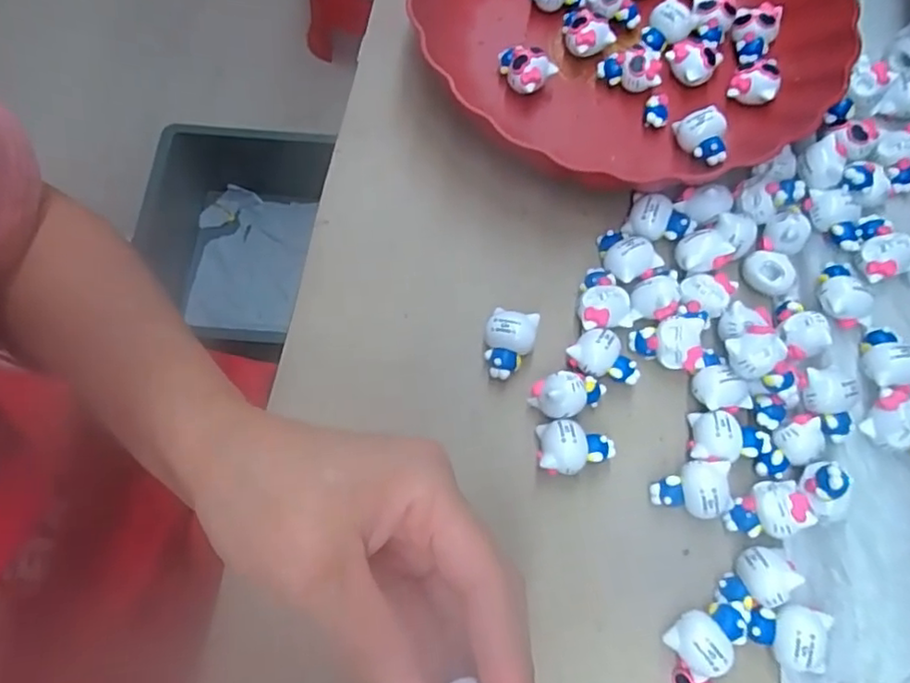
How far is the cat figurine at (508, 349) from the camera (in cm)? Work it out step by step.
Edges: (503, 308), (503, 382)
Actual size: about 3.6 cm
Apparent size = 382 - 308 = 74 px
Focal length: about 640 px
Depth = focal length * actual size / apparent size = 640 * 3.6 / 74 = 31.1 cm
